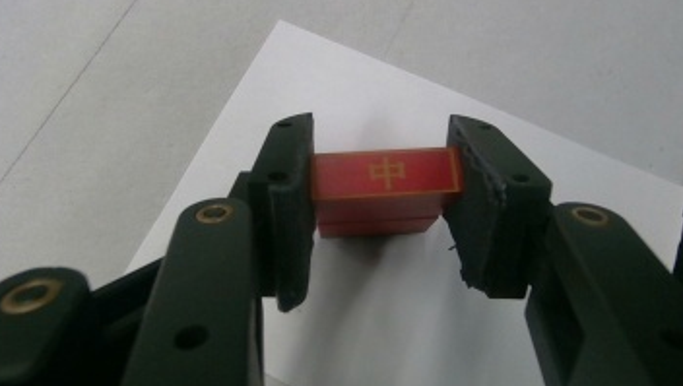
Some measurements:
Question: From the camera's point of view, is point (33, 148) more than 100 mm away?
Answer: Yes.

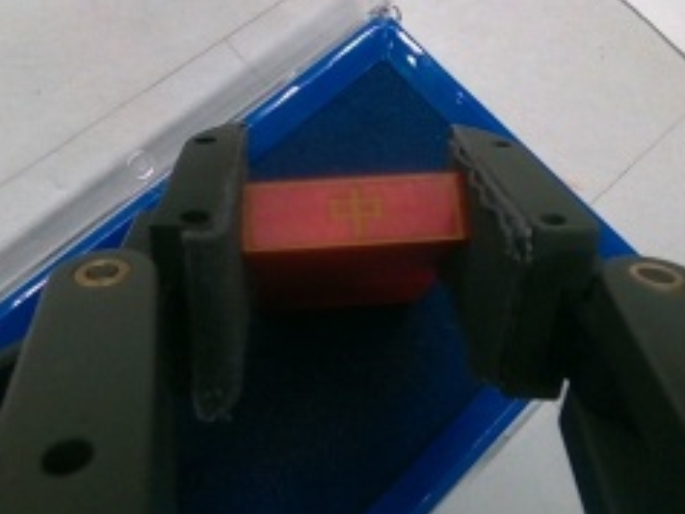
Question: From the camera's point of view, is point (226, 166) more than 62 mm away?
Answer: Yes.

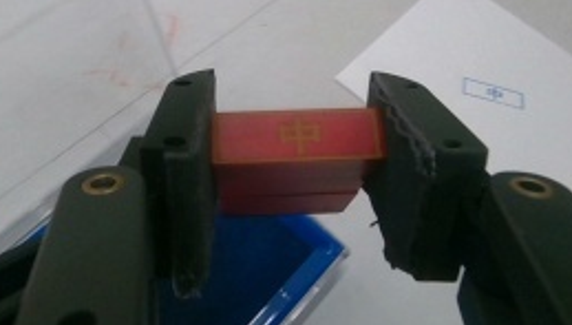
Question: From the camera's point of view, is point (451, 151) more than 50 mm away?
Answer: Yes.

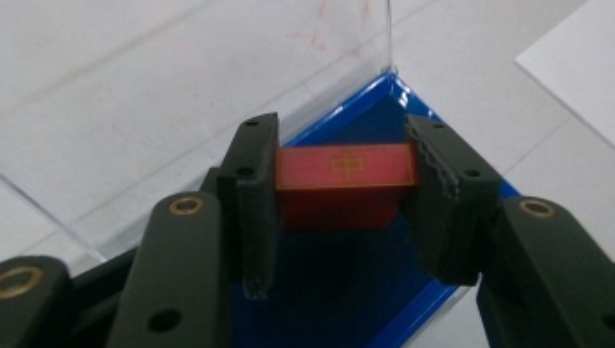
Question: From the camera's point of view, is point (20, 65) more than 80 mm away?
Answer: Yes.

